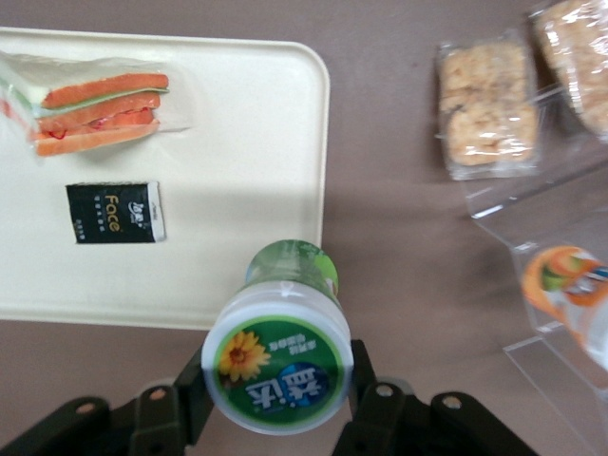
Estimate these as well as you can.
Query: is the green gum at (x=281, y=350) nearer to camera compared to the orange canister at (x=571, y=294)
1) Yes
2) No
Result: 1)
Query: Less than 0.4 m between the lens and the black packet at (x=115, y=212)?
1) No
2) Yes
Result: 2)
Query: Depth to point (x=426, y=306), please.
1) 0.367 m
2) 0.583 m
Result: 1)
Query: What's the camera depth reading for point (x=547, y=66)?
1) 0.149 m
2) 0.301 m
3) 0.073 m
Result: 2)
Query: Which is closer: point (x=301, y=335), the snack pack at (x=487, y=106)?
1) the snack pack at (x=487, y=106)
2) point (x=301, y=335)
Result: 2)
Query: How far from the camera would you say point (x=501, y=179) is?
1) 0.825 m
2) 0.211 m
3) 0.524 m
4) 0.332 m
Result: 4)
